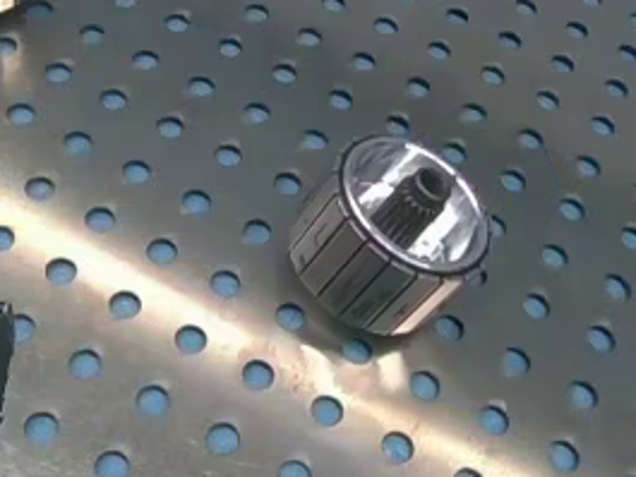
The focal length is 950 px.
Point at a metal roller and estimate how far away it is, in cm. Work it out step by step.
Location: (390, 236)
Opposite edges: (331, 312), (448, 163)
Size in the image = √((448 - 331)² + (312 - 163)²) = 189 px
Real size ≈ 4.2 cm
Distance from the camera = focal length × real size / size in the image = 950 × 4.2 / 189 = 21.1 cm
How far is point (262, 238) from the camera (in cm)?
22.7
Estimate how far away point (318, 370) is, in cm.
20.8
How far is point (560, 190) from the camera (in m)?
0.249
